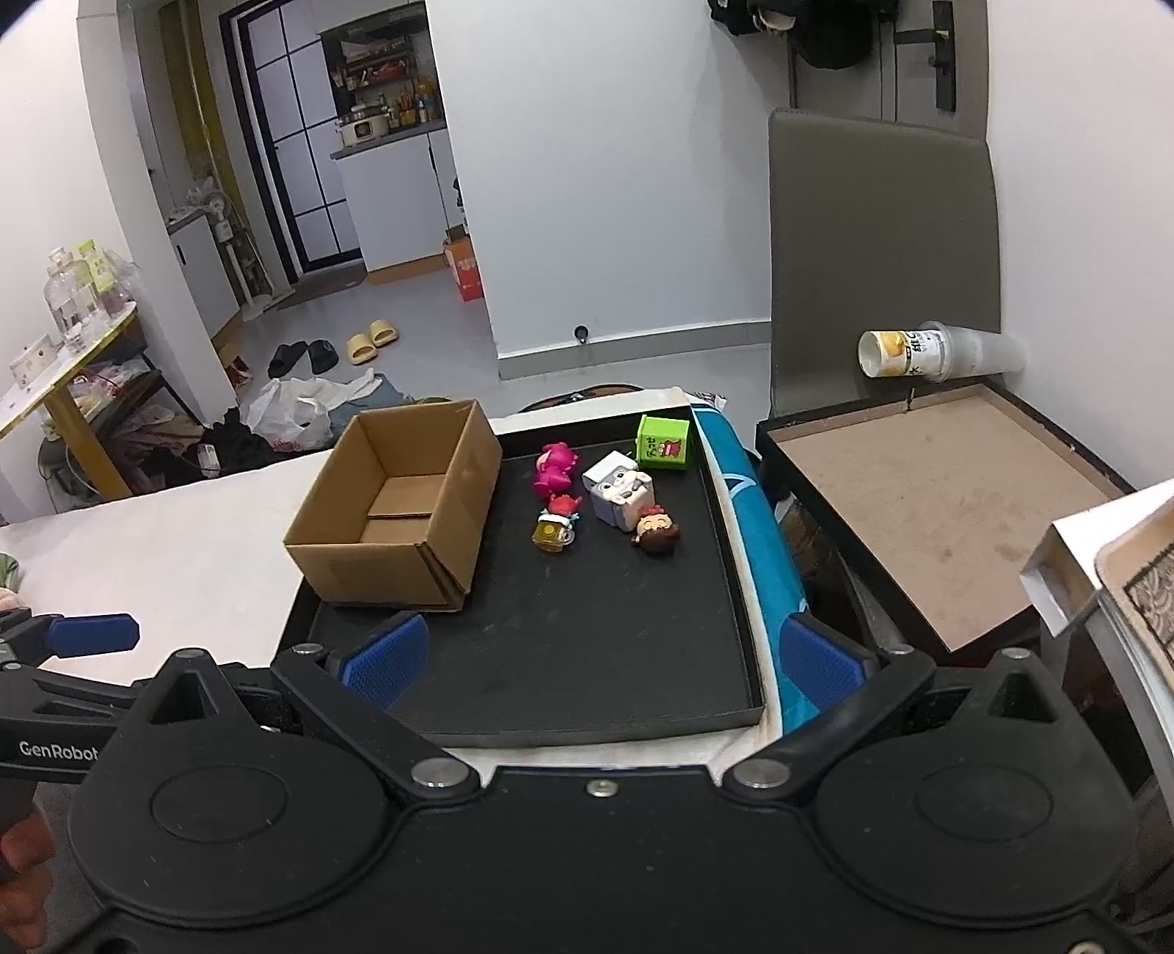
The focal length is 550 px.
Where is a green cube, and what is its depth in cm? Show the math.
Position in the image: (662, 439)
Endpoints: (636, 441), (686, 445)
Size in pixels = sqrt((686 - 636)**2 + (445 - 441)**2) = 50 px
Actual size ~ 5.2 cm
Depth = focal length * actual size / size in pixels = 550 * 5.2 / 50 = 57.2 cm
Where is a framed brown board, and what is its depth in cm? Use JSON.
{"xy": [935, 492], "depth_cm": 54.4}
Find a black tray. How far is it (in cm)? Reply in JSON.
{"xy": [601, 641], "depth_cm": 45.3}
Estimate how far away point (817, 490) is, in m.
0.520
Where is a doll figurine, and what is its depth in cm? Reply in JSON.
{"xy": [556, 461], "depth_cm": 58.1}
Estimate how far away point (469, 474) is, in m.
0.517
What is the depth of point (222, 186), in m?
2.391
